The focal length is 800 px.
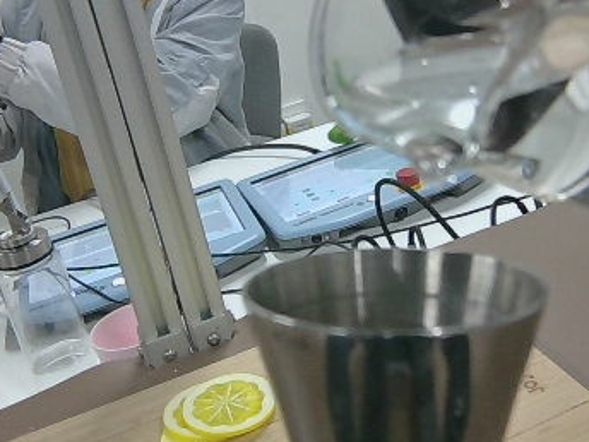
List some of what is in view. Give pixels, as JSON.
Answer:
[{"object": "tilted glass", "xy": [442, 71]}]

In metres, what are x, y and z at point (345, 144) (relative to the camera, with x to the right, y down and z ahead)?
(0.073, -0.111, 1.151)

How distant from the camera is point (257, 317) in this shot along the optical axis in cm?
11.5

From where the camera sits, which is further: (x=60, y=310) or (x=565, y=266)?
(x=60, y=310)

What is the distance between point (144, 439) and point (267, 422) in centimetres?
7.7

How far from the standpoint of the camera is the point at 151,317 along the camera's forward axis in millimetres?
583

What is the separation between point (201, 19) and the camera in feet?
4.138

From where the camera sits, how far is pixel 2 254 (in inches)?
28.13

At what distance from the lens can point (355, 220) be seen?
935mm

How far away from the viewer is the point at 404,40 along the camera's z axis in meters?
0.143

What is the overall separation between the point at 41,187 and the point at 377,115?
1.379 meters

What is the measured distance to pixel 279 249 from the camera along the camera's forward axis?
3.060ft

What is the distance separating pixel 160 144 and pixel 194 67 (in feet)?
2.400

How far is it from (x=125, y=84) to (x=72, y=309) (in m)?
0.310

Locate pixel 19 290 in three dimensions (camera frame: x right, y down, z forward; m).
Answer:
(-0.242, 0.060, 0.723)

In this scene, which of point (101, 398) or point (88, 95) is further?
point (101, 398)

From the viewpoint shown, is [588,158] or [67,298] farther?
[67,298]

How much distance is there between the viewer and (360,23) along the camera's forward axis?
0.143 metres
